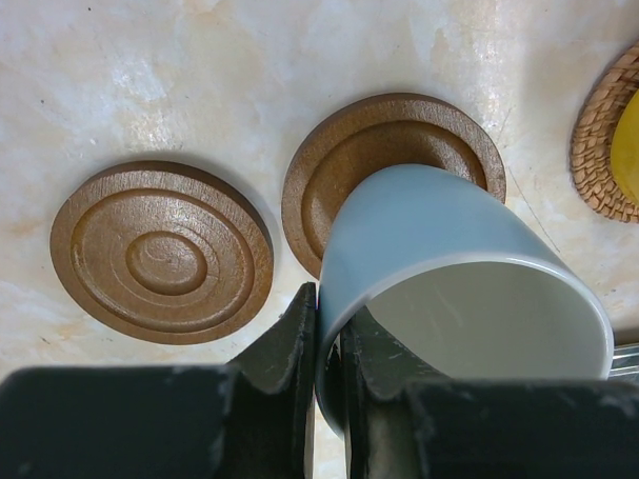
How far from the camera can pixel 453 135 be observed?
0.179 metres

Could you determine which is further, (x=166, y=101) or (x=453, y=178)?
(x=166, y=101)

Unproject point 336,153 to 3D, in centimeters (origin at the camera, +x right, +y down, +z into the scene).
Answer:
(0.8, -3.8, 18.4)

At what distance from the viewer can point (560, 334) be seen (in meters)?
0.125

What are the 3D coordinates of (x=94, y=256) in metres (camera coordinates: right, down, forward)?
(-0.113, 0.008, 0.207)

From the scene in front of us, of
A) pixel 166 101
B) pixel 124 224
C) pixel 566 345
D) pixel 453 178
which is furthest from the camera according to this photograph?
pixel 124 224

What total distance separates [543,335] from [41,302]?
254mm

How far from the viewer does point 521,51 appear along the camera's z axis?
0.170 meters

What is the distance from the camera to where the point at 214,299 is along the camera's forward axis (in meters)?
0.226

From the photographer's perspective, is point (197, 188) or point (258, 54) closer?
point (258, 54)

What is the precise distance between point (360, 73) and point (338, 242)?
7.9 centimetres

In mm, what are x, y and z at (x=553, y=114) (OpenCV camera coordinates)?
(108, -58, 186)

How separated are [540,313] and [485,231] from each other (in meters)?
0.046

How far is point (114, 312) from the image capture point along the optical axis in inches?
8.89

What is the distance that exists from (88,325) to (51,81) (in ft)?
0.464

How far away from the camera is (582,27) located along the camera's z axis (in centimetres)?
16.6

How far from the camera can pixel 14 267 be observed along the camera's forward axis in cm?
22.2

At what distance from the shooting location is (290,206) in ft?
0.644

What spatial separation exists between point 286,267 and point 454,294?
3.70 inches

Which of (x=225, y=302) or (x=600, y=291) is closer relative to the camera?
(x=225, y=302)

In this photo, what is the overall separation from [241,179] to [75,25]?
87mm

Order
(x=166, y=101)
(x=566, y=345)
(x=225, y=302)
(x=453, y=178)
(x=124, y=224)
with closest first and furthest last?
1. (x=566, y=345)
2. (x=453, y=178)
3. (x=166, y=101)
4. (x=124, y=224)
5. (x=225, y=302)

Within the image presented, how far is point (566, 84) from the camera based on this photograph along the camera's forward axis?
17.8 cm
